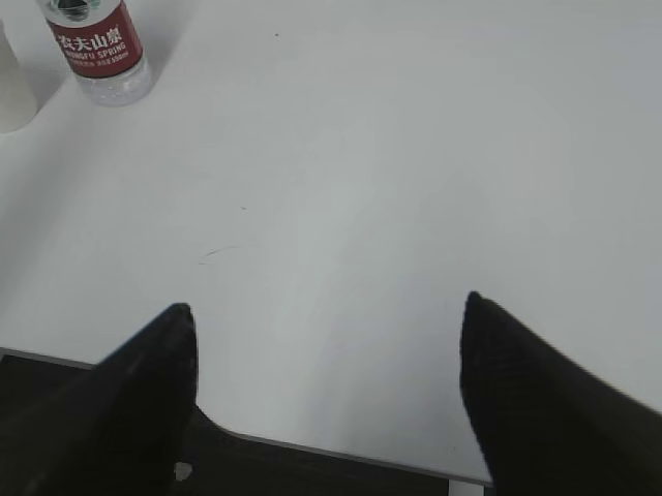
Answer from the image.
the bottle side-to-side offset from the fingertips (cm; positive means right) = -18.0
gripper advance to level with the bottle (cm) = 34.5
vertical fingertip jog to the bottle in wrist frame (cm; use signs: + is down) = -3.6
